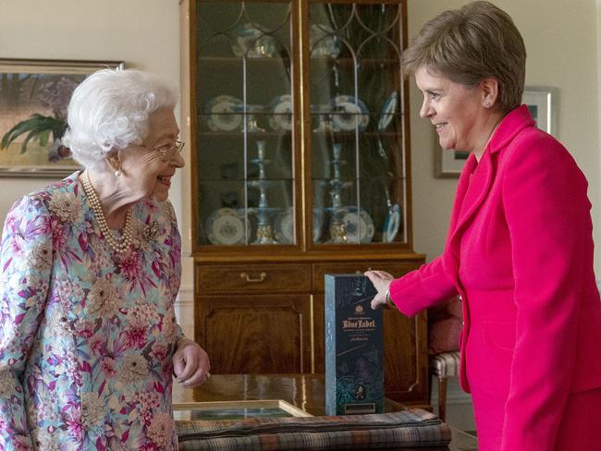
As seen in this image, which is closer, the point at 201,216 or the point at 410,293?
the point at 410,293

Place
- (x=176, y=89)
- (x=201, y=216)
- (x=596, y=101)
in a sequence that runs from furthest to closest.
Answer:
1. (x=596, y=101)
2. (x=201, y=216)
3. (x=176, y=89)

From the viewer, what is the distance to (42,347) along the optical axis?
5.14 ft

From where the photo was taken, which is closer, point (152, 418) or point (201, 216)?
point (152, 418)

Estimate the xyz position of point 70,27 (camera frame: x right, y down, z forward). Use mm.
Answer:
(-1241, -1071, 4848)

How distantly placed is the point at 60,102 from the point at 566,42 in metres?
3.00

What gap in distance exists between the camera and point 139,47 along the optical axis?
490 centimetres

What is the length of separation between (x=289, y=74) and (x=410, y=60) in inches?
119

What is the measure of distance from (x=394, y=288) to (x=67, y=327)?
2.59 feet

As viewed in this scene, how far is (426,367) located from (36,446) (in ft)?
11.2

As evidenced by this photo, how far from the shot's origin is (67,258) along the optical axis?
159cm

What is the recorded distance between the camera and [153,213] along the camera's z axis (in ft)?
5.88

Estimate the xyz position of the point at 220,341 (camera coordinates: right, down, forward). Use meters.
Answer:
(-0.41, 0.59, 4.55)

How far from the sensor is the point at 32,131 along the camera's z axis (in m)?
4.76

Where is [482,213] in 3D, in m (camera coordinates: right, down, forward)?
(0.32, -0.02, 1.59)

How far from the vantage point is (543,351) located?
1447 millimetres

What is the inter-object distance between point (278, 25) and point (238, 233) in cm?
112

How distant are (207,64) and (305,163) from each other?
72 cm

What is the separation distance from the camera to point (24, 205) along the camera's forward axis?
5.11 feet

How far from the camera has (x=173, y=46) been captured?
4.93 m

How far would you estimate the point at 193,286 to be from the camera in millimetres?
4520

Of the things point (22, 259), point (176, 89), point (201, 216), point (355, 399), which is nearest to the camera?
point (22, 259)

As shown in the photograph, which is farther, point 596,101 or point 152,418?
point 596,101
